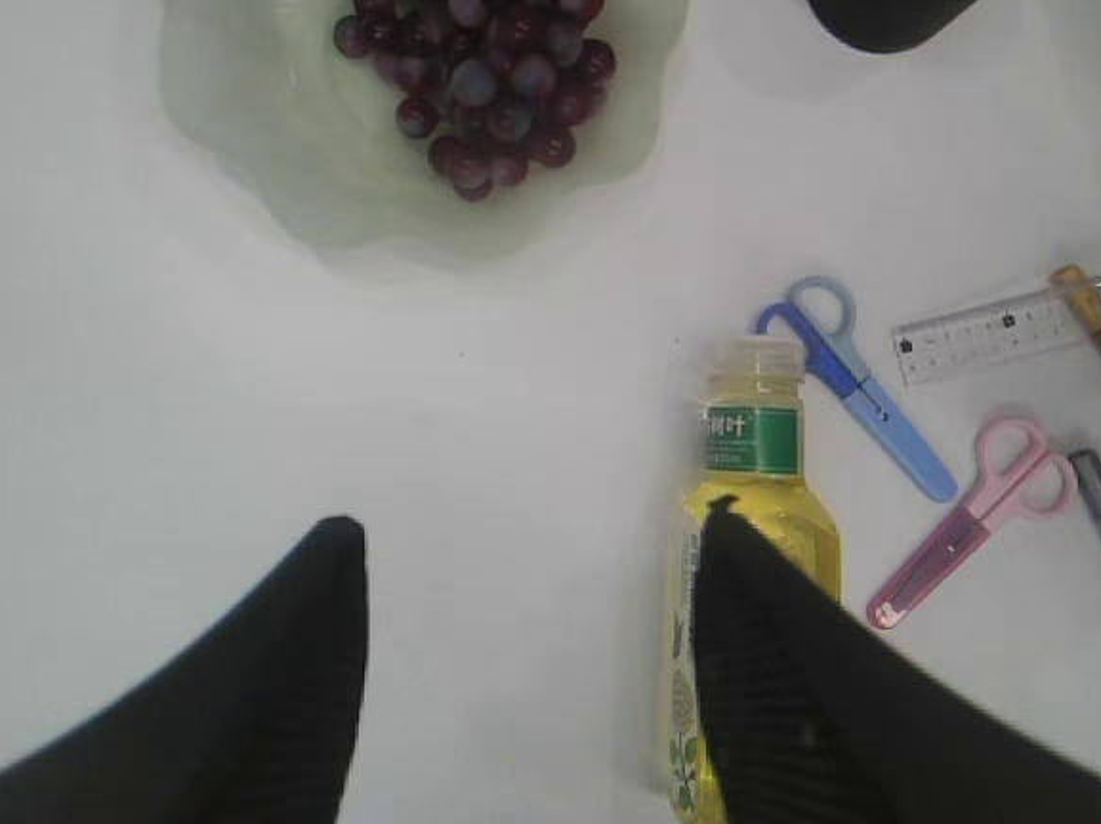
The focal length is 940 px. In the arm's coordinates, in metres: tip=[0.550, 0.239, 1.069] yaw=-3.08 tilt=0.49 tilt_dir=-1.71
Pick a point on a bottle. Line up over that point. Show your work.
Bottle: at (754, 409)
Where the gripper would land: (447, 481)
Error right in the picture ≈ 0.126 m
Error up in the picture ≈ 0.034 m
Picture right, in the arm's axes = (cos(yaw), sin(yaw)) = (cos(-3.08), sin(-3.08)) = (-0.998, -0.062)
Picture up, in the arm's axes = (-sin(yaw), cos(yaw)) = (0.062, -0.998)
Move = error right * picture right + error up * picture up = 0.126 * (-0.998, -0.062) + 0.034 * (0.062, -0.998) = (-0.124, -0.042) m
Goal = tip + move = (0.550, 0.239) + (-0.124, -0.042) = (0.426, 0.197) m
Length of the move = sqrt((-0.124)^2 + (-0.042)^2) = 0.131 m
Lined up to begin with (within 0.02 m)? 0.131 >= 0.02, so no
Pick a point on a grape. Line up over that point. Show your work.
Grape: at (348, 33)
Where the gripper would land: (447, 481)
Error right in the picture ≈ -0.050 m
Error up in the picture ≈ 0.200 m
Picture right, in the arm's axes = (cos(yaw), sin(yaw)) = (cos(-3.08), sin(-3.08)) = (-0.998, -0.062)
Picture up, in the arm's axes = (-sin(yaw), cos(yaw)) = (0.062, -0.998)
Move = error right * picture right + error up * picture up = -0.050 * (-0.998, -0.062) + 0.200 * (0.062, -0.998) = (0.062, -0.197) m
Goal = tip + move = (0.550, 0.239) + (0.062, -0.197) = (0.612, 0.042) m
Length of the move = sqrt(0.062^2 + (-0.197)^2) = 0.207 m
Lined up to begin with (within 0.02 m)? 0.207 >= 0.02, so no
